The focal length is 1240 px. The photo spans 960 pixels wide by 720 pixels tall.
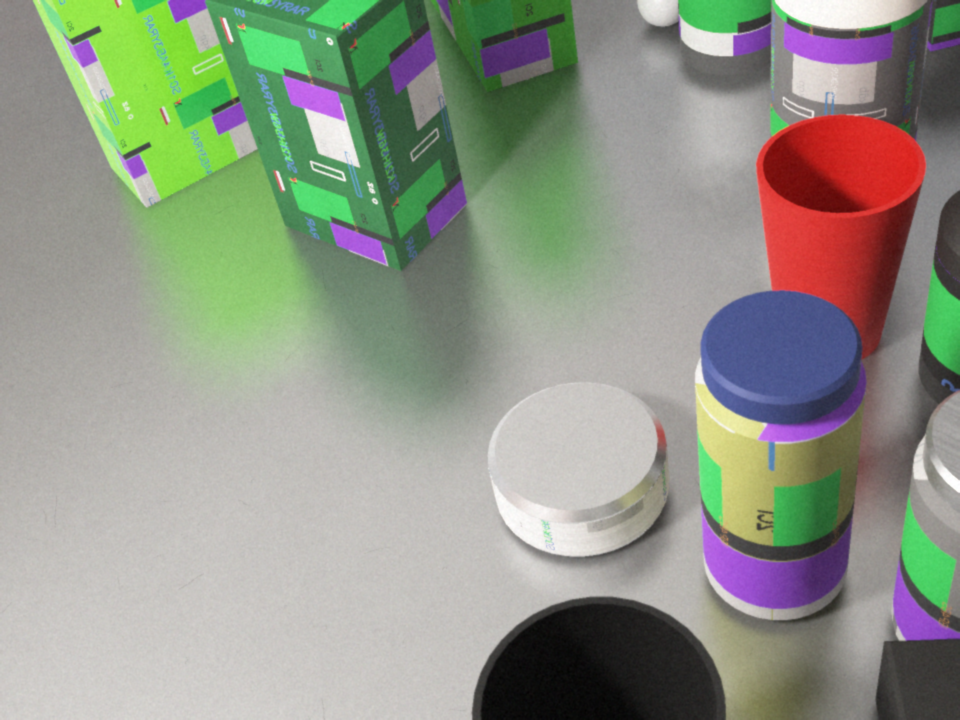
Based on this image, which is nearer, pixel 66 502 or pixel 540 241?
pixel 66 502

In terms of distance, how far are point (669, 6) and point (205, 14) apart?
31.3 centimetres

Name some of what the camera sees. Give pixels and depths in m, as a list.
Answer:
- jar (779, 450): 0.453 m
- box (347, 119): 0.667 m

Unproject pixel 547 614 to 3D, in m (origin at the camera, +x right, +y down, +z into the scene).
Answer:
(0.024, 0.090, 0.439)

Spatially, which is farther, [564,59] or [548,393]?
[564,59]

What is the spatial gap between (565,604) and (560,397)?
0.588 ft

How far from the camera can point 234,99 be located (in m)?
0.818

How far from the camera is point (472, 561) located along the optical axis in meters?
0.590

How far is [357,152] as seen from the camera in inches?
26.86

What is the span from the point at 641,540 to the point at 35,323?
0.407m

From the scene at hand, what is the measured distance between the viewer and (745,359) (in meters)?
0.453

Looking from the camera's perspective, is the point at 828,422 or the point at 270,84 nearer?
the point at 828,422

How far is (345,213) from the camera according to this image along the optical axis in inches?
28.86

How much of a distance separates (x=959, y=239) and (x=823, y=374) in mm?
145

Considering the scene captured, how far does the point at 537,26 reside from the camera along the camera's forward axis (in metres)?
0.830

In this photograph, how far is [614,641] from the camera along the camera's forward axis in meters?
0.451

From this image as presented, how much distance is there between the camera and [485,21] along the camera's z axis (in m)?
0.815

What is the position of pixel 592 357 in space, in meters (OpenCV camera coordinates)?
(0.061, -0.001, 0.668)
